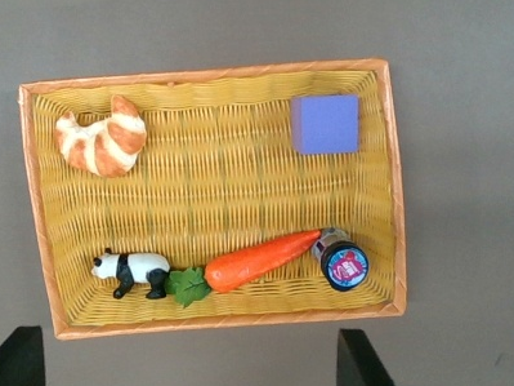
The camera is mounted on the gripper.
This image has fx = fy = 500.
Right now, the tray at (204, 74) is 40 centimetres from the gripper tips.
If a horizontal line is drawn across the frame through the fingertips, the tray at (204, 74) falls above it.
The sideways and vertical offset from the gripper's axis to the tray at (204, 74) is 1 centimetre left and 13 centimetres up.
